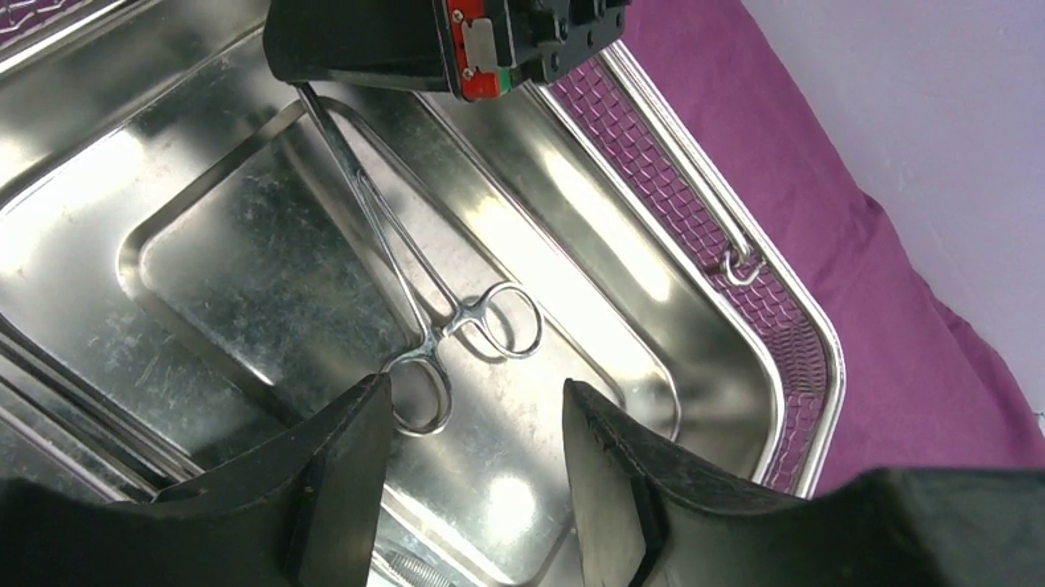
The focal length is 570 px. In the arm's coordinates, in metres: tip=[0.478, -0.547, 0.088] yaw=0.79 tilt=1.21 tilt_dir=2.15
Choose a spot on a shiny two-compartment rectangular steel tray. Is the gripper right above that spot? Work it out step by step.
Shiny two-compartment rectangular steel tray: pixel (163, 298)
Spot straight below the gripper: (402, 409)
Offset right in the picture ≈ -0.074 m
Offset up in the picture ≈ 0.027 m
Picture right, in the arm's axes = (cos(yaw), sin(yaw)) = (cos(0.79), sin(0.79)) = (0.704, 0.710)
Picture up, in the arm's axes = (-sin(yaw), cos(yaw)) = (-0.710, 0.704)
Move = offset right × picture right + offset up × picture up = -0.074 × (0.704, 0.710) + 0.027 × (-0.710, 0.704) = (-0.071, -0.034) m
Target = tip + move = (0.478, -0.547) + (-0.071, -0.034) = (0.407, -0.581) m
Distance to move = √((-0.071)² + (-0.034)²) = 0.079 m
Lined up (within 0.02 m)? 0.079 ≥ 0.02, so no
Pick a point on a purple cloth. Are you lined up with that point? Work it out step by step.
Purple cloth: pixel (934, 409)
Spot straight below the gripper: (402, 409)
Offset right in the picture ≈ 0.387 m
Offset up in the picture ≈ 0.024 m
Picture right, in the arm's axes = (cos(yaw), sin(yaw)) = (cos(0.79), sin(0.79)) = (0.704, 0.710)
Picture up, in the arm's axes = (-sin(yaw), cos(yaw)) = (-0.710, 0.704)
Move = offset right × picture right + offset up × picture up = 0.387 × (0.704, 0.710) + 0.024 × (-0.710, 0.704) = (0.255, 0.292) m
Target = tip + move = (0.478, -0.547) + (0.255, 0.292) = (0.733, -0.255) m
Distance to move = √(0.255² + 0.292²) = 0.388 m
Lined up (within 0.02 m)? 0.388 ≥ 0.02, so no
